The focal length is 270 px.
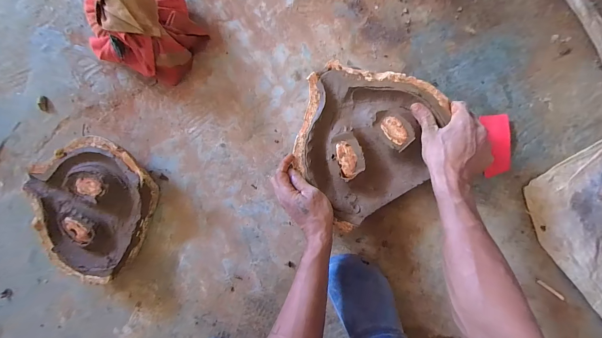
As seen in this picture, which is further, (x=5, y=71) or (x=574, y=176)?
(x=5, y=71)

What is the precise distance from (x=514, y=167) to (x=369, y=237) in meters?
0.286

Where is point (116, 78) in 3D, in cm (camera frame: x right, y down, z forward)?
(-38.4, -18.9, 55.7)

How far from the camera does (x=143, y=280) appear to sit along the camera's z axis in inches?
22.75

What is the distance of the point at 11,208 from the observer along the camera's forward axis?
24.68 inches

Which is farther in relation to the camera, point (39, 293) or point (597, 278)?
point (39, 293)

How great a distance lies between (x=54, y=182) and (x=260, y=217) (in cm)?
43.0

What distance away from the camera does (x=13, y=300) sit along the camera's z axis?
2.051 ft

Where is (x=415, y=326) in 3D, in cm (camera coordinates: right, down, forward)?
(22.1, 30.4, 51.6)

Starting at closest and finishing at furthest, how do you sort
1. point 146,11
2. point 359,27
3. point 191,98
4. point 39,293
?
1. point 146,11
2. point 359,27
3. point 191,98
4. point 39,293

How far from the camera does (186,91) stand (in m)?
0.549

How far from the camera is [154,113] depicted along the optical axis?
558mm

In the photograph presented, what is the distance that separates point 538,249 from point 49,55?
3.379ft

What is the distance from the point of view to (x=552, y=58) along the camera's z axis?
464mm

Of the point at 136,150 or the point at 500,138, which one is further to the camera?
the point at 136,150

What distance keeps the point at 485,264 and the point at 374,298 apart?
0.665 ft

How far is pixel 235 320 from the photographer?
56.0 centimetres

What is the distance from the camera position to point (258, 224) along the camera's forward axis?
1.788ft

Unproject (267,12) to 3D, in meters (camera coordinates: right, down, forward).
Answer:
(-0.065, -0.302, 0.517)

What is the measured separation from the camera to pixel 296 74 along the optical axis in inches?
20.43

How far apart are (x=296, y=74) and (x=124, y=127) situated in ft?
1.254

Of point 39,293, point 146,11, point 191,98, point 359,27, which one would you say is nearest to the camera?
point 146,11

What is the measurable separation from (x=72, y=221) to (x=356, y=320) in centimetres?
56.9
